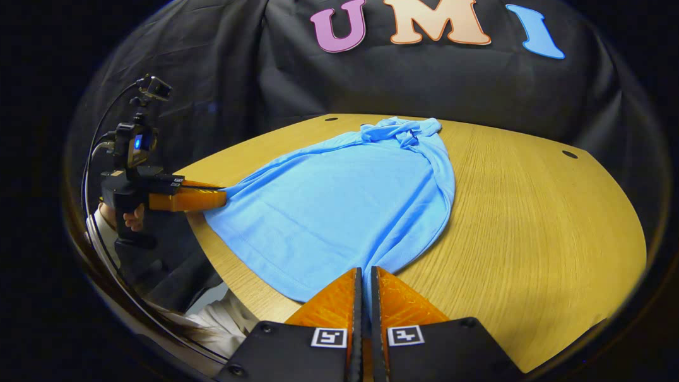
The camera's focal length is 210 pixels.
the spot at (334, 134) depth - 532 millimetres
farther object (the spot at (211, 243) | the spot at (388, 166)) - The spot at (388, 166)
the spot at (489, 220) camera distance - 174 millimetres
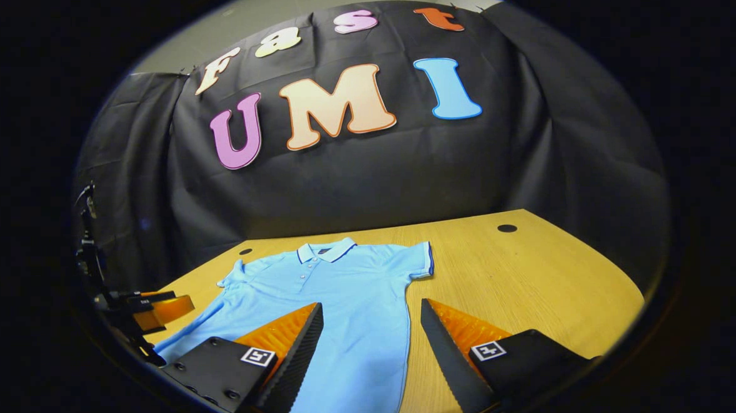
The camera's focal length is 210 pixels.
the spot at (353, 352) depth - 183 millimetres
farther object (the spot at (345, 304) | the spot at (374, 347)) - The spot at (345, 304)
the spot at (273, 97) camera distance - 556 millimetres
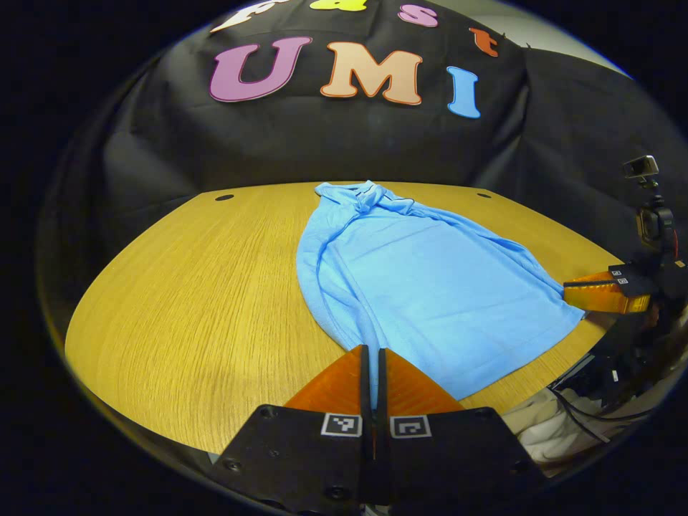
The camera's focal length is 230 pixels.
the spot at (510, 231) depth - 369 millimetres
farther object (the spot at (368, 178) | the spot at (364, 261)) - The spot at (368, 178)
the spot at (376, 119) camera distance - 594 millimetres
